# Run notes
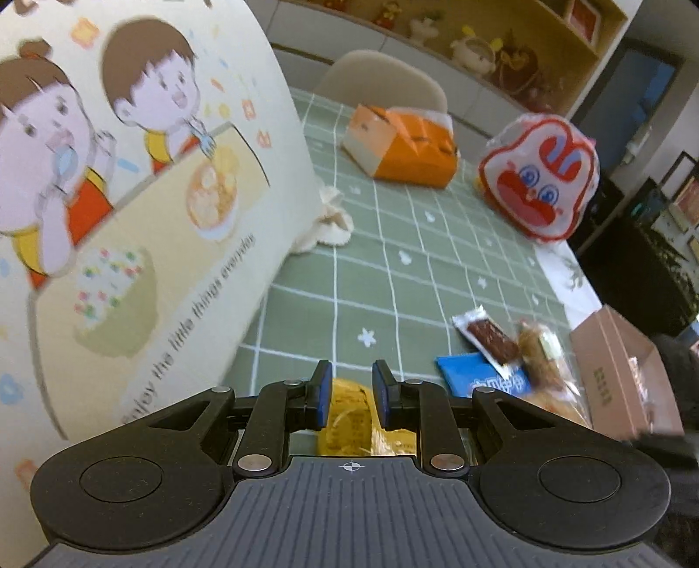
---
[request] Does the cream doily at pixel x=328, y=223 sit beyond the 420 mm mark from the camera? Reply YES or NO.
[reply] NO.
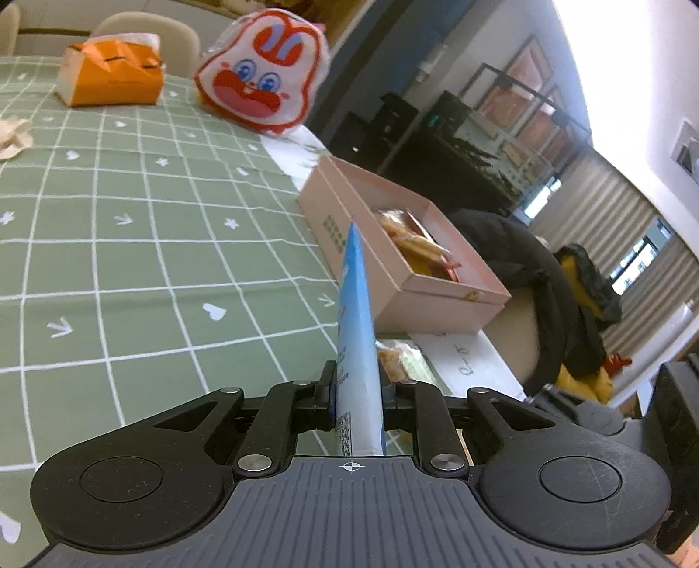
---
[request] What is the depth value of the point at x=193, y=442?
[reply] 63 mm.
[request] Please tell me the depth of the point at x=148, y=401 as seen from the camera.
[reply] 130 mm.
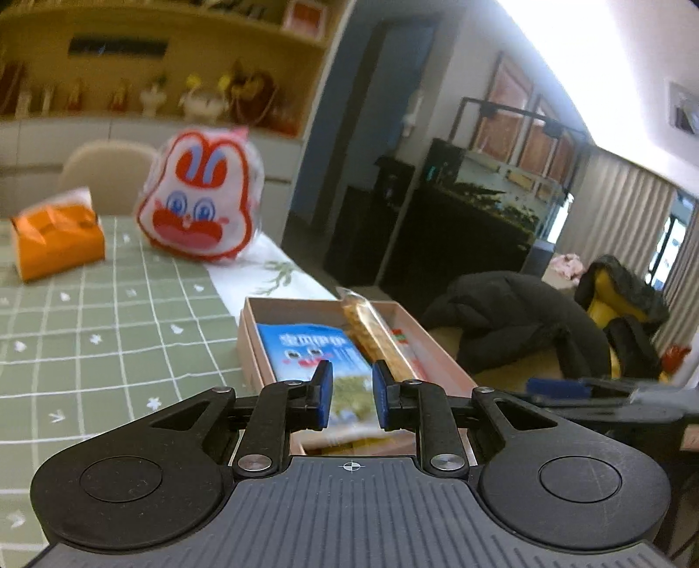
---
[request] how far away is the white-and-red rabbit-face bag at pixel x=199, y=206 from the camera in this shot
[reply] 453 mm.
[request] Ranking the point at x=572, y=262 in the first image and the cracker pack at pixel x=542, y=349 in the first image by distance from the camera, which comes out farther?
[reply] The point at x=572, y=262 in the first image.
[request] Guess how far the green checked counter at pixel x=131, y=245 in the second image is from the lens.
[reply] 189 mm.
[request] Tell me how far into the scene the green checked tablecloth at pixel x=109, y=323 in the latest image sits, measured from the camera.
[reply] 299 mm.
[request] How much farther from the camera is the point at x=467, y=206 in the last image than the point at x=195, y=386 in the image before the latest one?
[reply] 1785 mm.
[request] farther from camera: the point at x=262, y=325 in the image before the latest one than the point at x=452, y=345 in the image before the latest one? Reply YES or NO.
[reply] NO.
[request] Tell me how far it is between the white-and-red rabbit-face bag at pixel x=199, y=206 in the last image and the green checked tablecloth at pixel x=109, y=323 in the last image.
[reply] 231 mm.
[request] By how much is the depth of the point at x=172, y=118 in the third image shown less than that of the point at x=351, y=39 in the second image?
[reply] 1392 mm.
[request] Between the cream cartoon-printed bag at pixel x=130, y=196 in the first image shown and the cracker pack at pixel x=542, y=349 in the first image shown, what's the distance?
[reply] 308 mm.
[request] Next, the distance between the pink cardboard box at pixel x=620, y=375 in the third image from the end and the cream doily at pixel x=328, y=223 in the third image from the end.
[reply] 356 mm.
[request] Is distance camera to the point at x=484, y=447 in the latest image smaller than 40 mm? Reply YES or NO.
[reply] NO.
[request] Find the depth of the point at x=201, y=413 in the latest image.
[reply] 81 mm.
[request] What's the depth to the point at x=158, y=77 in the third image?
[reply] 1020 mm.
